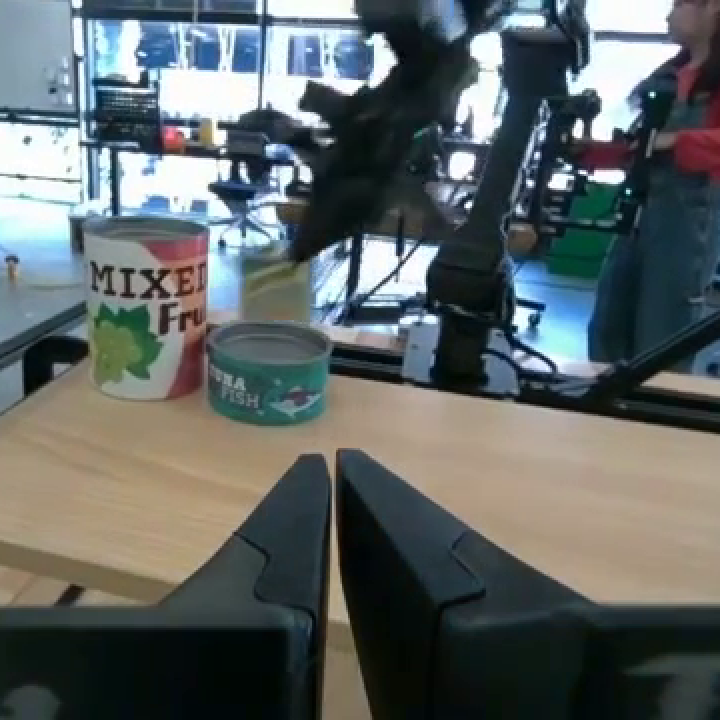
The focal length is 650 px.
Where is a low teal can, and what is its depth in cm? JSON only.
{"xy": [259, 393], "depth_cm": 30.4}
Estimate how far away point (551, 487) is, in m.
0.30
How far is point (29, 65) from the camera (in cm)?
448.5
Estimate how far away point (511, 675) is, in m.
0.04
